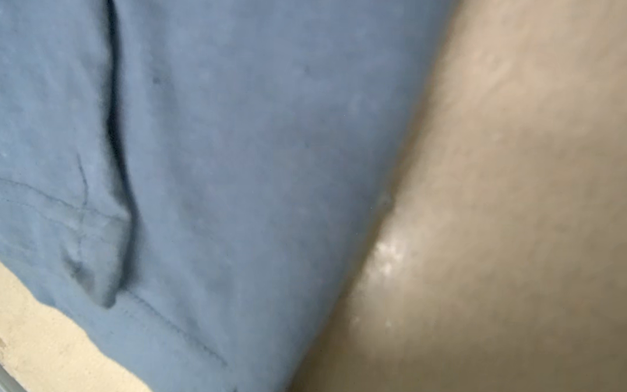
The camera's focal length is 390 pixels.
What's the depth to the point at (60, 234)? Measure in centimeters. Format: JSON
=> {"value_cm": 11.0}
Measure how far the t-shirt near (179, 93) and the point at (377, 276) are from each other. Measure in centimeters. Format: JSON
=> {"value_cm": 5.2}
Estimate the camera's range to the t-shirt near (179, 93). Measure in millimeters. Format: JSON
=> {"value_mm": 77}
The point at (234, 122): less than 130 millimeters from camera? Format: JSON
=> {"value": true}
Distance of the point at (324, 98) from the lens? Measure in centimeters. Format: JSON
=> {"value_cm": 6.7}
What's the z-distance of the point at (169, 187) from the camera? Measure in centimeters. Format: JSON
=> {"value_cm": 8.4}
